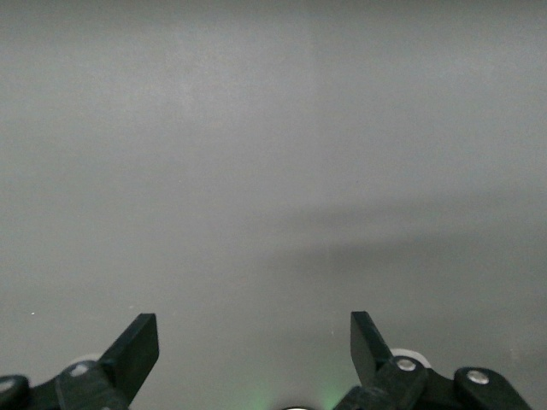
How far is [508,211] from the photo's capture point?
23.16 inches

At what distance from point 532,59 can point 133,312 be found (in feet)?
2.687

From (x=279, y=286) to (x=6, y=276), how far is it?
19.85 inches

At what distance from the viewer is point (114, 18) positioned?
20.39 inches

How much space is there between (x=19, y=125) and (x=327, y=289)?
605 mm

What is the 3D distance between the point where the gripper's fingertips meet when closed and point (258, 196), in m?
0.424

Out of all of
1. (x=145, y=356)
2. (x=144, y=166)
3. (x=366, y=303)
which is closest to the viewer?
(x=145, y=356)

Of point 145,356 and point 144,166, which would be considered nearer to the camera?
point 145,356

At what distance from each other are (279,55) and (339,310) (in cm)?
46.4

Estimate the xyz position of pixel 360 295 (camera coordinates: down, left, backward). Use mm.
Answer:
(162, -157, -619)

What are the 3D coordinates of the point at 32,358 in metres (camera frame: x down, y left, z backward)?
(0.293, 0.478, -0.643)

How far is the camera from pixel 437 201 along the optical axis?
583 millimetres

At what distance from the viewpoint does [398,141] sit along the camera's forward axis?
560mm

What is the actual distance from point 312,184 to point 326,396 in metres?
0.435

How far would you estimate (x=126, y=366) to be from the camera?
120 mm

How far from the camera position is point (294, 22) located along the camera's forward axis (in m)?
0.521

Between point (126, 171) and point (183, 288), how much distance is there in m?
0.234

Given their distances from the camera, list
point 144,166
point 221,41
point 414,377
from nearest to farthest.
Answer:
point 414,377 → point 221,41 → point 144,166

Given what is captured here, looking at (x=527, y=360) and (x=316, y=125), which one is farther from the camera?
(x=527, y=360)

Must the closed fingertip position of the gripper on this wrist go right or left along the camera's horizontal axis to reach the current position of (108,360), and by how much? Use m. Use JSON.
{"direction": "left", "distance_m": 0.048}

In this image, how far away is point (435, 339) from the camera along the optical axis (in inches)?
25.16

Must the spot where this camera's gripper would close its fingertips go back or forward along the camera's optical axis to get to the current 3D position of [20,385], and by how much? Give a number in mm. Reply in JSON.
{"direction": "back", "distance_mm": 67}

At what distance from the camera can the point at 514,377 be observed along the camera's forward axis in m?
0.659

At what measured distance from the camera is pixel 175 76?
1.761ft

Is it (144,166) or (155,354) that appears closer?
(155,354)

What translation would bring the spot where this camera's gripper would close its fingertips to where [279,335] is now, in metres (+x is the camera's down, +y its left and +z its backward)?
(0.182, -0.016, -0.472)

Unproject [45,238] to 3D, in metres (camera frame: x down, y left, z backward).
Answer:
(0.054, 0.416, -0.592)
